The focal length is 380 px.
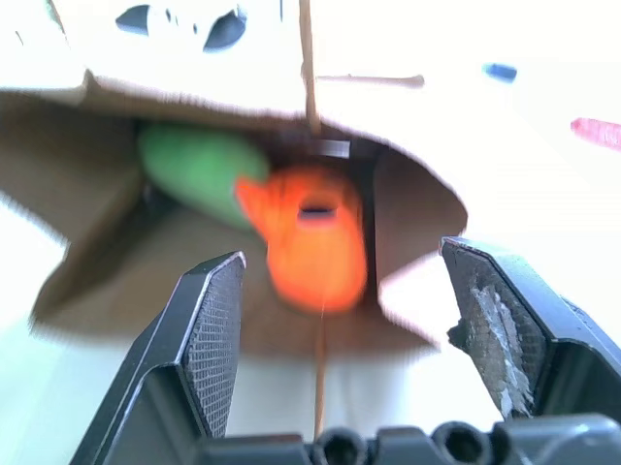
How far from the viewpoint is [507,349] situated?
0.071 m

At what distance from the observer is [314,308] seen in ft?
0.607

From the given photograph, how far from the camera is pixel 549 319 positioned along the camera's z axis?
0.063 meters

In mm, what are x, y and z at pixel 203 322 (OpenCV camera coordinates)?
(-19, 17, 71)

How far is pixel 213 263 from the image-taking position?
9.1cm

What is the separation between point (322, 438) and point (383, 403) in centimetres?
11.5

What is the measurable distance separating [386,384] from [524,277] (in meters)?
0.115

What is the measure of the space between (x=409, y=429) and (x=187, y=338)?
0.132 ft

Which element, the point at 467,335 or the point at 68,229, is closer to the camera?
the point at 467,335

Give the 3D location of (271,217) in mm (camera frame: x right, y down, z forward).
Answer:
(-16, -7, 177)

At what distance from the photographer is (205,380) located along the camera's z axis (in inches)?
2.68

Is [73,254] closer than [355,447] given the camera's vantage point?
No

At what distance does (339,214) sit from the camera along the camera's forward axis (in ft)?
0.550

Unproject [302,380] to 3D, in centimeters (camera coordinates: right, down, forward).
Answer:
(-0.2, 6.5, 16.9)

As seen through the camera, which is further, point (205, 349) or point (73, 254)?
point (73, 254)

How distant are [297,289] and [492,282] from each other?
0.370 feet

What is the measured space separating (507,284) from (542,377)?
0.017m

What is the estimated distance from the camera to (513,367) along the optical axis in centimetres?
7.0

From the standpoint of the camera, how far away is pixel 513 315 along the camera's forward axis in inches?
2.73

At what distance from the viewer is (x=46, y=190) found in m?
0.147

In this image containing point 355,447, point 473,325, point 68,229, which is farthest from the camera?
point 68,229

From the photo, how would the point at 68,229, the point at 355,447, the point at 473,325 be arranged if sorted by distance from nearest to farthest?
the point at 355,447 < the point at 473,325 < the point at 68,229
